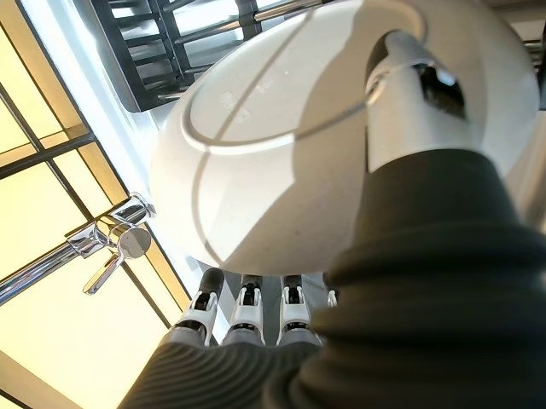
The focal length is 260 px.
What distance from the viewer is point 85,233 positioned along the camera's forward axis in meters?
0.35

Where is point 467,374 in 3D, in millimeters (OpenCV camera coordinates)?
(31, 26, 40)

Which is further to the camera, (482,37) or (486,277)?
(482,37)

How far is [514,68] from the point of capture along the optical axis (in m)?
0.09

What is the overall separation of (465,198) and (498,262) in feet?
0.04

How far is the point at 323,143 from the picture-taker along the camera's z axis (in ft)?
0.32

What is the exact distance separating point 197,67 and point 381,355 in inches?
13.15

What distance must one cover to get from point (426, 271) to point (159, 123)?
35.0 cm

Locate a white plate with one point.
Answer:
(281,161)

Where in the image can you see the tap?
(110,247)

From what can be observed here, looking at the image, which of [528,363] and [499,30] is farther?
[499,30]

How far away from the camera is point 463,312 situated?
43 mm

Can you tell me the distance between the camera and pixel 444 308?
0.143 ft

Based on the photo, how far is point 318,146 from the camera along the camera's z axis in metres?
0.10

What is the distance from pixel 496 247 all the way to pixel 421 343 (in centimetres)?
2.1

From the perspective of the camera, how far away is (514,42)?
94 mm

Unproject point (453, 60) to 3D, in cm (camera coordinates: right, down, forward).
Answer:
(6.7, -5.3, 9.5)

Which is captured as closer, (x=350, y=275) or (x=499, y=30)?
(x=350, y=275)

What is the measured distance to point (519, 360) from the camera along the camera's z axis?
0.04 metres
